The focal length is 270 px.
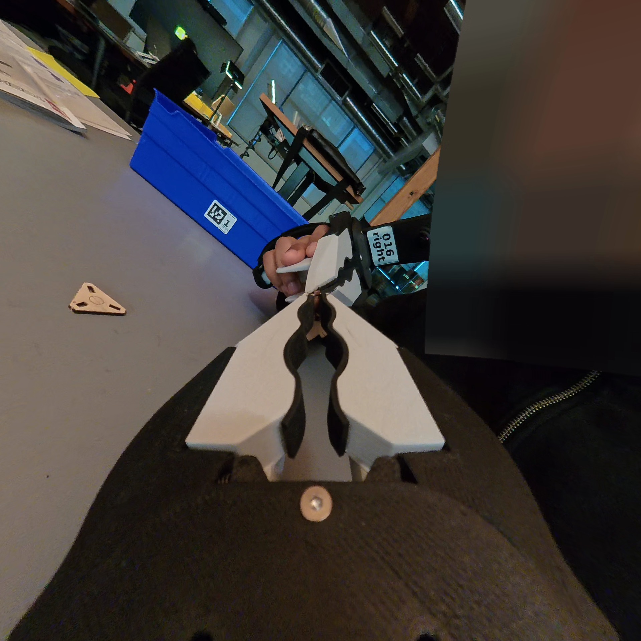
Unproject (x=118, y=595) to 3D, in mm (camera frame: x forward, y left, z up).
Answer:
(40, 30, -41)

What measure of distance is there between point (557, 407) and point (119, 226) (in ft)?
1.41

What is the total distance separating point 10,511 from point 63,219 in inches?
8.06

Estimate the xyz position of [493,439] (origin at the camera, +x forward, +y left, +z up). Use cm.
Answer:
(6.6, -4.2, -2.9)

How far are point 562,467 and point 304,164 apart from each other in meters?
1.71

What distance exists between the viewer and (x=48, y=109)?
299 mm

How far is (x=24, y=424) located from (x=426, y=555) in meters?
0.15

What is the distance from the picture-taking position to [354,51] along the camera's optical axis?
406.8 centimetres

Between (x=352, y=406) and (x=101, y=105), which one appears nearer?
(x=352, y=406)

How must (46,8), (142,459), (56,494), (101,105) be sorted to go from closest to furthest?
(142,459), (56,494), (101,105), (46,8)

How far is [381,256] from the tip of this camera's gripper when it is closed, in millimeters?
169

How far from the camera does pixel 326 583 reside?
0.04 meters

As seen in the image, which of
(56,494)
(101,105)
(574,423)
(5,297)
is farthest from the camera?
(101,105)

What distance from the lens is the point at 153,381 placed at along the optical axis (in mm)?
161

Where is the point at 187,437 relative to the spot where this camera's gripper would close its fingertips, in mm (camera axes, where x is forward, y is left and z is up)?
(-87, 32, -43)

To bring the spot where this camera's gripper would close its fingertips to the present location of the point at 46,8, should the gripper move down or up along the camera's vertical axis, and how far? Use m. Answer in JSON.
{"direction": "up", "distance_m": 1.743}

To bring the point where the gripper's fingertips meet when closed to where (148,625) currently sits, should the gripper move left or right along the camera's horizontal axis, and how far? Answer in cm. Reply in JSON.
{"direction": "left", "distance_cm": 2.4}

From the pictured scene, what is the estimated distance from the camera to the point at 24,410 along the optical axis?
110 mm

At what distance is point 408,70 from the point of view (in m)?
3.60

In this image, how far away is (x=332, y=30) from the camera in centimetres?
385.5

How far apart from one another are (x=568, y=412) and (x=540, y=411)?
0.063 feet

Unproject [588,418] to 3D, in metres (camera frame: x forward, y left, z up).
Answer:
(0.223, -0.222, -0.081)

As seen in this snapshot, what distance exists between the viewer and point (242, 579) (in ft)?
0.14

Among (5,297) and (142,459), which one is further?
(5,297)

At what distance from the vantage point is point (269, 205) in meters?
0.38

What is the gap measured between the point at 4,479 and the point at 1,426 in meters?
0.02

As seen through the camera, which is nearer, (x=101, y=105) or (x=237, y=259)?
(x=237, y=259)
